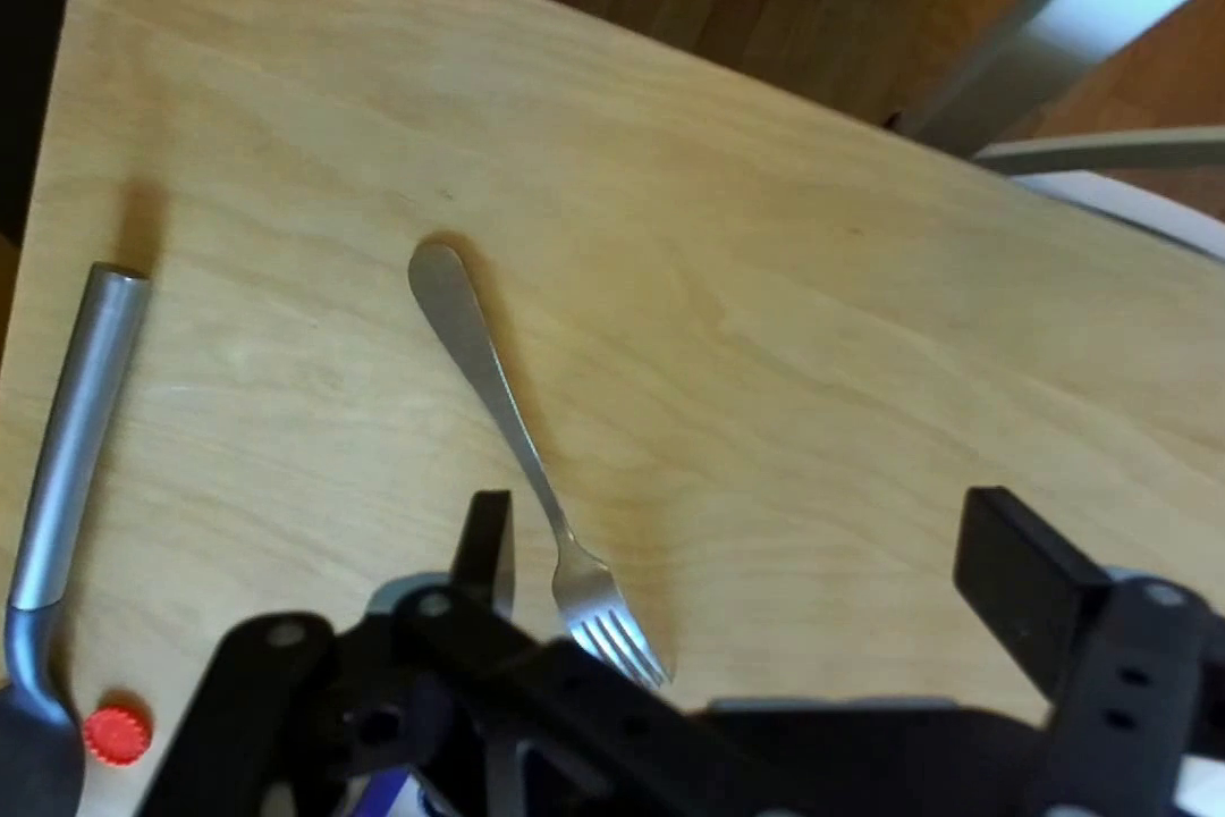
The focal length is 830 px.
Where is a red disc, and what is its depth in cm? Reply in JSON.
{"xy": [118, 734], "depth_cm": 41.6}
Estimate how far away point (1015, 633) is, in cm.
14.0
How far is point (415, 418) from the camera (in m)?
0.354
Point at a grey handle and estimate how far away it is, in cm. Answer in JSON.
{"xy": [81, 437], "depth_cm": 36.0}
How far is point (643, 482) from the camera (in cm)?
34.5
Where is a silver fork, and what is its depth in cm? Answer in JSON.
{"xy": [496, 392], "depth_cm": 34.2}
